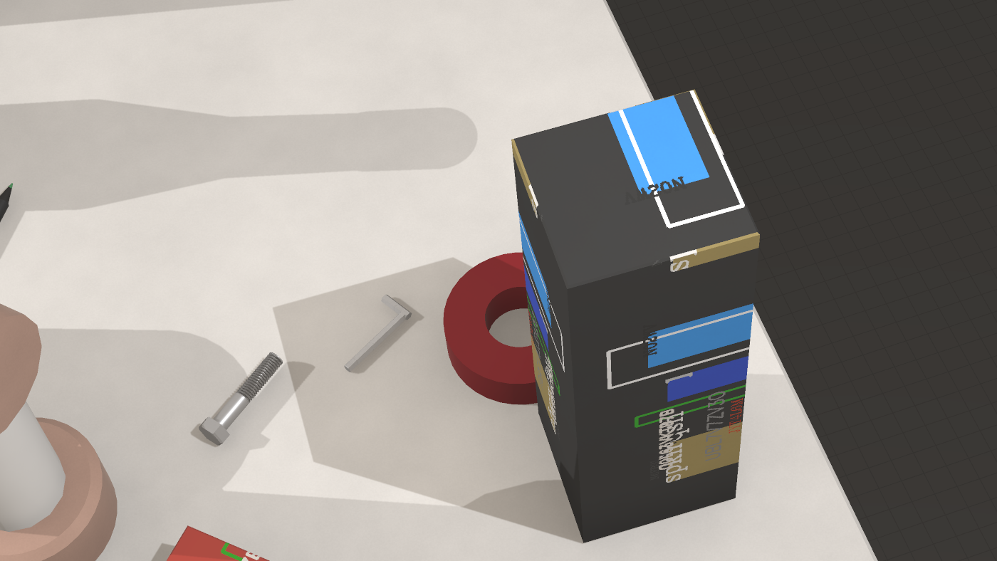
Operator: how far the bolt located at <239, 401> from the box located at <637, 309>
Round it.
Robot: 25 cm
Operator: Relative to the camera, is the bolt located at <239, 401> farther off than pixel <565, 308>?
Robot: yes
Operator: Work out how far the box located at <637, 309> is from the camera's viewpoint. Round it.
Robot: 65 cm
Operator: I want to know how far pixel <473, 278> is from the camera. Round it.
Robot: 86 cm
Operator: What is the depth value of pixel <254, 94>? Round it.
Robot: 95 cm
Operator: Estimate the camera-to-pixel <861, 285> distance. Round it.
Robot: 163 cm
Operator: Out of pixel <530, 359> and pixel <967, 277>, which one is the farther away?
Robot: pixel <967, 277>
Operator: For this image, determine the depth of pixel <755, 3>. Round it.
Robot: 181 cm
